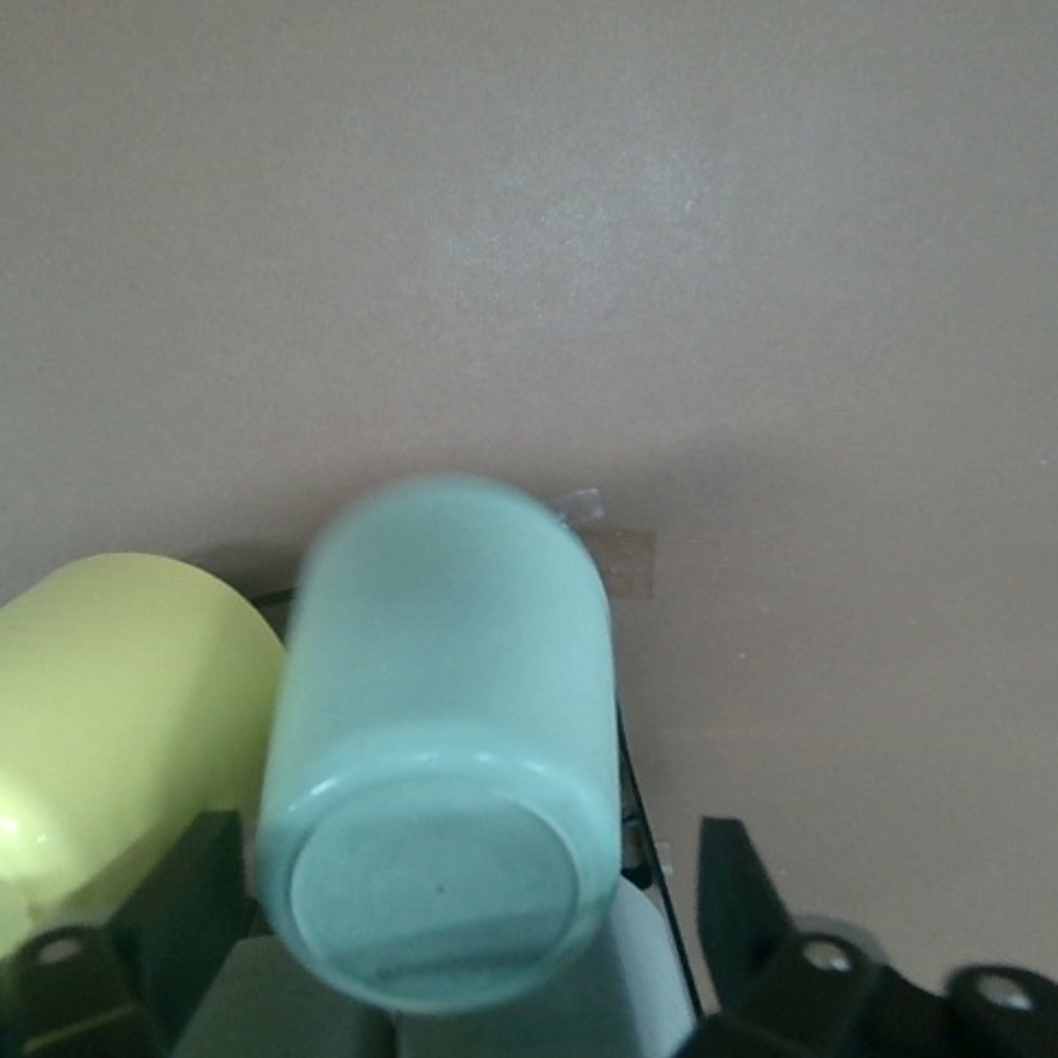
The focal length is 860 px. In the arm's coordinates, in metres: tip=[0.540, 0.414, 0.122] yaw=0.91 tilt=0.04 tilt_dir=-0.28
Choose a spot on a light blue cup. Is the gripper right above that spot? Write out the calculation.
Light blue cup: pixel (437, 847)
Going straight down, the gripper lands at: (478, 842)
Gap right in the image ≈ -0.005 m
Gap up in the image ≈ 0.016 m
Image right, in the arm's axes = (cos(yaw), sin(yaw)) = (cos(0.91), sin(0.91)) = (0.614, 0.790)
Image up, in the arm's axes = (-sin(yaw), cos(yaw)) = (-0.790, 0.614)
Move = gap right × image right + gap up × image up = -0.005 × (0.614, 0.790) + 0.016 × (-0.790, 0.614) = (-0.016, 0.006) m
Goal = tip + move = (0.540, 0.414) + (-0.016, 0.006) = (0.524, 0.420) m
Distance to move = √((-0.016)² + 0.006²) = 0.017 m
Lined up (within 0.02 m)? 0.017 < 0.02, so yes
